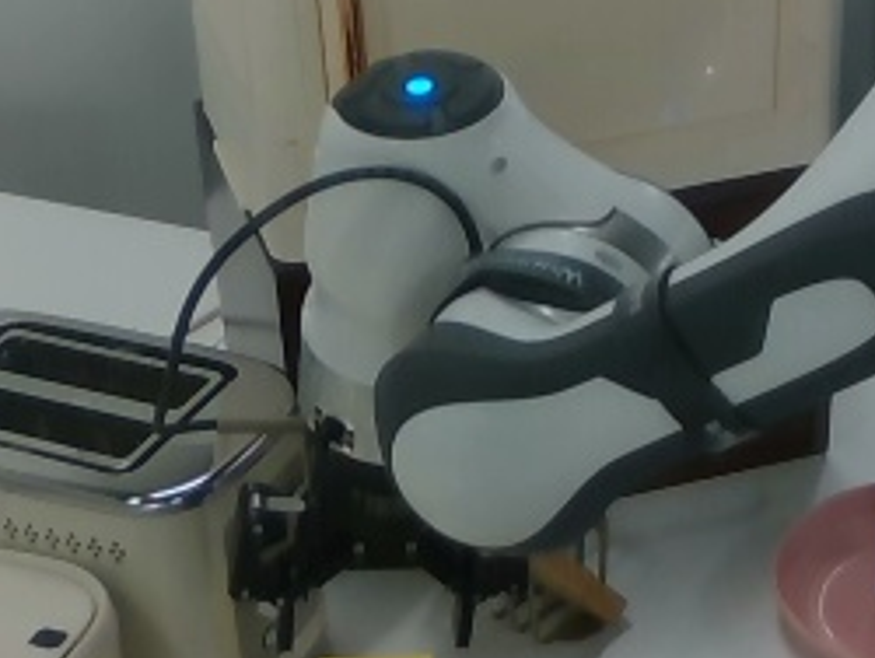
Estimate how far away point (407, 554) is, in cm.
103.3
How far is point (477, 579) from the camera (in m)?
1.062
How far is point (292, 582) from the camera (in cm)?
105.3
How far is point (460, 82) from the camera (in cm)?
85.8
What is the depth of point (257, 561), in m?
1.040
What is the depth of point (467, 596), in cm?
106.9
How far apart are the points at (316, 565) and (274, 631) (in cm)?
6.4
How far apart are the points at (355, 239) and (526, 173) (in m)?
0.076
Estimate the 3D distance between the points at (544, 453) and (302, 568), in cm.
29.1
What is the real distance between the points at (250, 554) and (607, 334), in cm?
33.1
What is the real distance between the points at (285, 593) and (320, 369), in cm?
16.6
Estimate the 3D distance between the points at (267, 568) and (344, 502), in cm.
9.4
